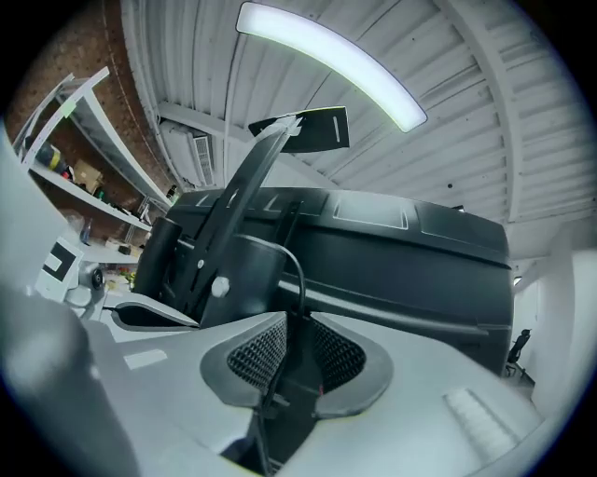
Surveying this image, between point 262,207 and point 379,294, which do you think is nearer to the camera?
point 379,294

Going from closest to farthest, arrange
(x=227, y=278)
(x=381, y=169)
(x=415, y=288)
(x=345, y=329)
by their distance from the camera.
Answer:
(x=345, y=329)
(x=227, y=278)
(x=415, y=288)
(x=381, y=169)

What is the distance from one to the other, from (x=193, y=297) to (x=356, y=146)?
1599 millimetres

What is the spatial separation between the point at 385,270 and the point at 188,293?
270 millimetres

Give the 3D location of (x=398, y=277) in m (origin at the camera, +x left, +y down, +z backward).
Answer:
(-0.138, 0.047, -0.167)

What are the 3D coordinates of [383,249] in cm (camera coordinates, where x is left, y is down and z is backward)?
(-12.9, 1.0, -19.4)

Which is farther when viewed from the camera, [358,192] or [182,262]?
[358,192]

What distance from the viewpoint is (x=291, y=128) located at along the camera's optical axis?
0.725 feet

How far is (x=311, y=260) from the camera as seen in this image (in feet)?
0.712

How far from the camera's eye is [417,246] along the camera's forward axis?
0.179m

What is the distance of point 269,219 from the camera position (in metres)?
0.288

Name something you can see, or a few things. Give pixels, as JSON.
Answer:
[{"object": "cable", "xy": [301, 285]}]

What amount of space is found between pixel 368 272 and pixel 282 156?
1.730 m

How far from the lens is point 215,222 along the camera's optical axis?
0.598ft

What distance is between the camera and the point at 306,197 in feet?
0.994

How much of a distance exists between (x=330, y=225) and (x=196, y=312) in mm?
235

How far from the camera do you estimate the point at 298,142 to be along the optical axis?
31.8 cm

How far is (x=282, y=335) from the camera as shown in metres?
0.092
